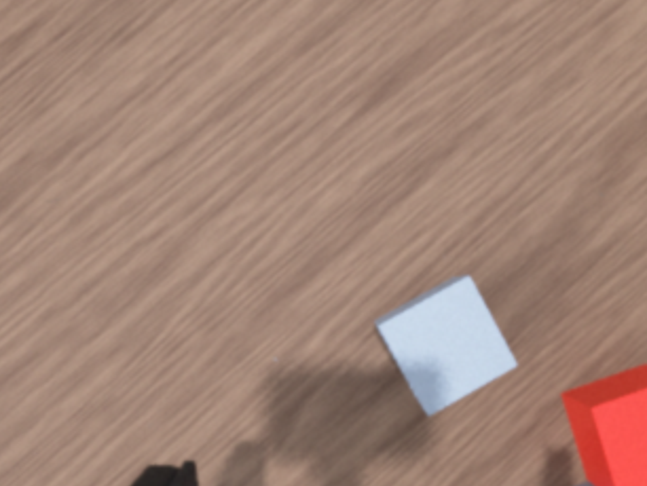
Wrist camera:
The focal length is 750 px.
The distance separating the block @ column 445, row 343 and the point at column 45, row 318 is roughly 123 millimeters.
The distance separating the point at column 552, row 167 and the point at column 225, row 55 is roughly 110 millimeters.
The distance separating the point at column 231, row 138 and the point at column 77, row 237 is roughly 56 millimeters.
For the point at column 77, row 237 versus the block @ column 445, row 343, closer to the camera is the block @ column 445, row 343.
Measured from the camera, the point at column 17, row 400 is 243 millimeters away.
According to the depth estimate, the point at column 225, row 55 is 247 millimeters from the camera.
